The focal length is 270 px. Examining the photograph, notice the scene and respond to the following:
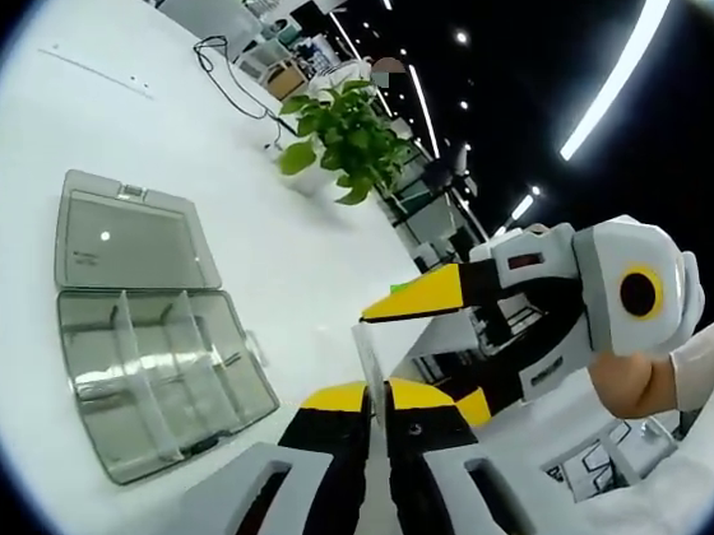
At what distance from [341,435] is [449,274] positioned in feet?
0.27

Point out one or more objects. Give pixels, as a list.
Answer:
- clear divider (367, 356)

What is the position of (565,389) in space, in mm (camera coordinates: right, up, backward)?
(1911, -1159, -1745)

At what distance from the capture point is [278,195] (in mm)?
550

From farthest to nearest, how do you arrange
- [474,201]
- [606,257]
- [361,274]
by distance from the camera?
1. [474,201]
2. [361,274]
3. [606,257]

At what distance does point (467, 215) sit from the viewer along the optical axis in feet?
17.77

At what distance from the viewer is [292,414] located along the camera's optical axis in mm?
261

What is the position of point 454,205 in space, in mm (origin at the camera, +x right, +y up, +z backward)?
(2139, 1366, -5540)

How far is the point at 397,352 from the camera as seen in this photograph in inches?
24.84

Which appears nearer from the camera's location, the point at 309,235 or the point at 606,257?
the point at 606,257

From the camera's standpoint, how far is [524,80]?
7.511ft

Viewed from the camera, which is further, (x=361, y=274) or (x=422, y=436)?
(x=361, y=274)

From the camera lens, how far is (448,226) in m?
5.63

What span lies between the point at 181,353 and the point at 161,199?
0.16m

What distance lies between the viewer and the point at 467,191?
528.2 centimetres

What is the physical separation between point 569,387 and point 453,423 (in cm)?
274.7

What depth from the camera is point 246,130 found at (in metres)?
0.57

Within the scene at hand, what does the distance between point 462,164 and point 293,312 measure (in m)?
2.07
